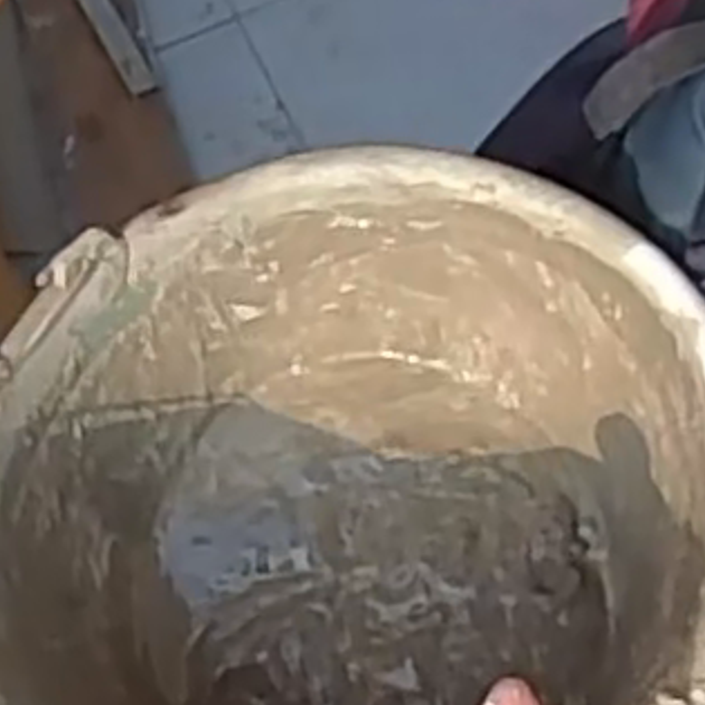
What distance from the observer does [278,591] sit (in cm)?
57.0

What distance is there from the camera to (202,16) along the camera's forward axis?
1.637 m

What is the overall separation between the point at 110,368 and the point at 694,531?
21.3 cm

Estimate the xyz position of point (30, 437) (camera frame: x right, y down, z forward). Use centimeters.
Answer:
(-11.4, 3.0, 51.6)

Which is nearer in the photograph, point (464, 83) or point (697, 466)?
point (697, 466)

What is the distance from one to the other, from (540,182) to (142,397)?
169 mm

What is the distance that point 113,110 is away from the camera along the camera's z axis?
157.1 cm

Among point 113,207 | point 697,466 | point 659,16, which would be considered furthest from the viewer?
point 113,207

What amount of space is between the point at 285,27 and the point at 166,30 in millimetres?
137

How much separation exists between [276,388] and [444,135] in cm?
112.9

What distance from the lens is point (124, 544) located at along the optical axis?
55.8 cm

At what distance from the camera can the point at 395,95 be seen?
1.671 meters

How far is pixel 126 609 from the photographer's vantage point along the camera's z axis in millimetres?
554

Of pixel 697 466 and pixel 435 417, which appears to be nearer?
pixel 697 466

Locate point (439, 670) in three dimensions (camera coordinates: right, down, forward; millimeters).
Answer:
(31, 114, 550)

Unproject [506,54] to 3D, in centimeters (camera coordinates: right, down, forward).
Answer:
(17.6, -34.1, 169.4)

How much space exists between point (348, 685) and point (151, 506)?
0.100 meters

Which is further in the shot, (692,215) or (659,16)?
(659,16)

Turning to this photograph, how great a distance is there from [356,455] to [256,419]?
0.137 ft

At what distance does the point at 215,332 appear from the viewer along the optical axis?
565mm

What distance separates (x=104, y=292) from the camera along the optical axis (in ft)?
1.726

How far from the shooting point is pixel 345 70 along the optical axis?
65.47 inches

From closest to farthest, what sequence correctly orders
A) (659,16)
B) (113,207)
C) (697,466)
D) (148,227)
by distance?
(697,466) < (148,227) < (659,16) < (113,207)
